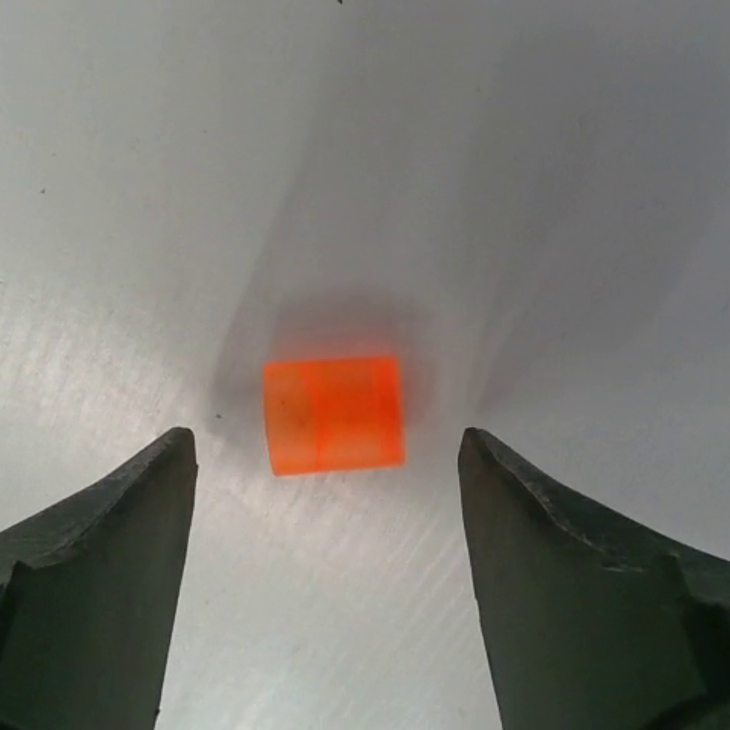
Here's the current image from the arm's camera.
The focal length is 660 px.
### Estimate the straight-line distance from the gripper tips to the orange cap @ (332, 399). Tell me briefly.
I'd put it at 1.0 centimeters.

